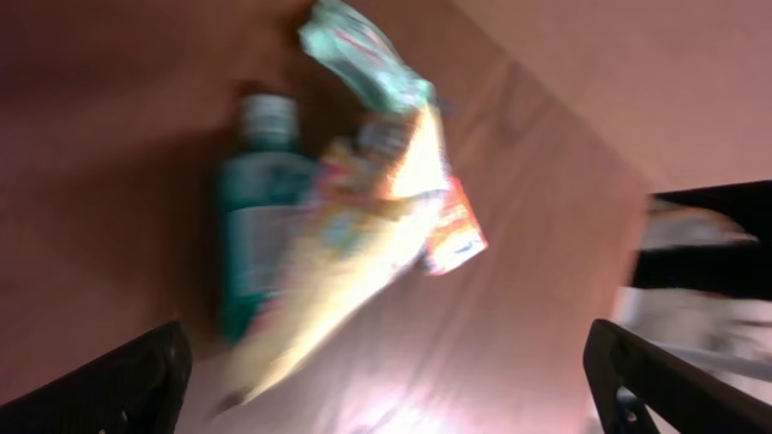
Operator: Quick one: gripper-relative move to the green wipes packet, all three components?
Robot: Left: 3 centimeters; up: 7 centimeters; forward: 28 centimeters.
